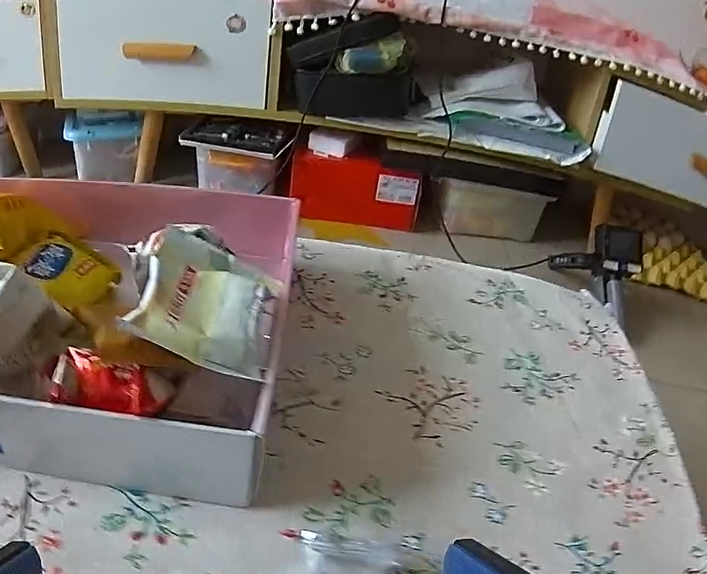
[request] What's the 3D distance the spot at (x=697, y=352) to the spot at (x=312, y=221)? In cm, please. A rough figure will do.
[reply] approximately 76 cm
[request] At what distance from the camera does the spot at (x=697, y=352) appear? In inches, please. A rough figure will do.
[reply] approximately 41 in
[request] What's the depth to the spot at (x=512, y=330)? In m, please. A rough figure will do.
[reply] approximately 0.39 m
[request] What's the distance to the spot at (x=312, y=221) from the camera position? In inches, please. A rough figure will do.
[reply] approximately 44 in
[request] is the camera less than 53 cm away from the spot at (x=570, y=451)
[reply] yes
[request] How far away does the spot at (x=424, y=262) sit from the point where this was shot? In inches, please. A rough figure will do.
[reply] approximately 17 in
